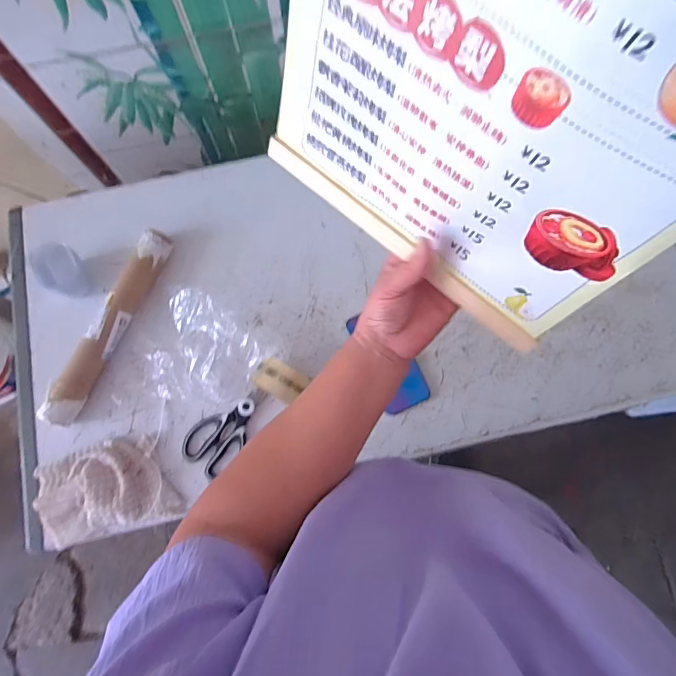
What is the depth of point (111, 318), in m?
0.67
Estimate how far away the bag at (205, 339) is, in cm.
67.5
